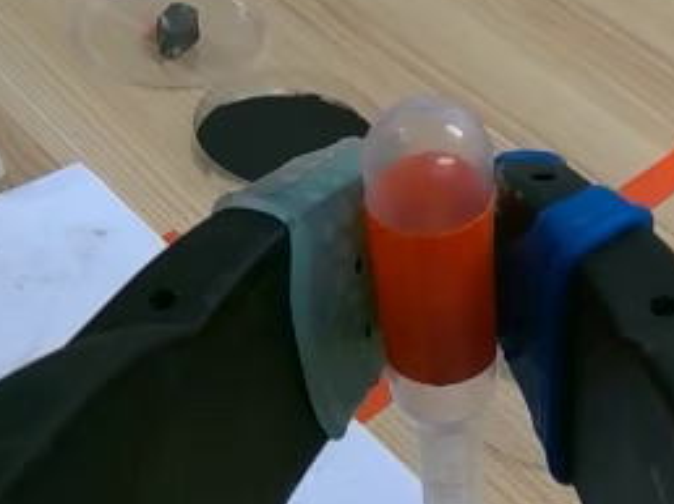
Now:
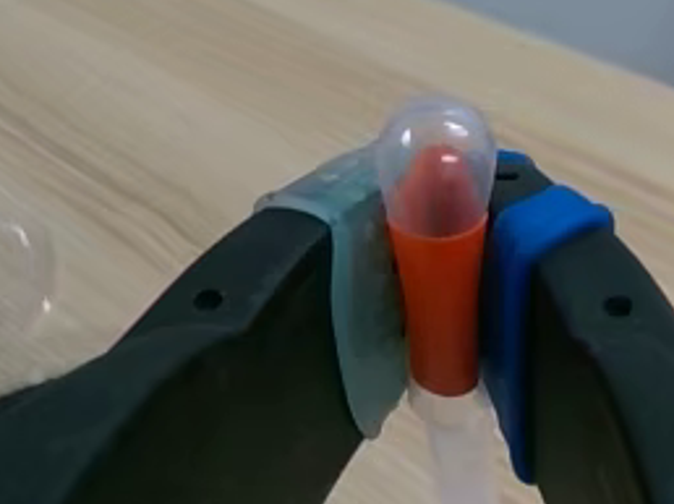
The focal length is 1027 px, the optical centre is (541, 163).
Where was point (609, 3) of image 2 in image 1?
out of view
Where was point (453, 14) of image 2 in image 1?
out of view
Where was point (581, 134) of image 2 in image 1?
[605, 4]
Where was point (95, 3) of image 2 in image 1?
out of view
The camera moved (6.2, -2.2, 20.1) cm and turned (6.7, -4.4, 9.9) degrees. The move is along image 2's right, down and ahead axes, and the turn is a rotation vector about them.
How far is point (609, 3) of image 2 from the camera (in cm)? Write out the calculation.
Match in image 1: out of view, so can't triangulate
Depth ≈ 114.2 cm
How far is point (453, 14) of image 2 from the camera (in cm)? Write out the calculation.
Match in image 1: out of view, so can't triangulate
Depth ≈ 55.2 cm
